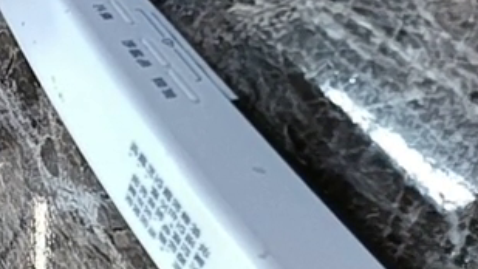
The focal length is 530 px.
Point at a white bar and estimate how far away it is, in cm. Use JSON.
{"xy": [265, 266], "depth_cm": 8.0}
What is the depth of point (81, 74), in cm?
10.9
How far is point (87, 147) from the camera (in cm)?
11.2
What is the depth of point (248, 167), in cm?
9.5
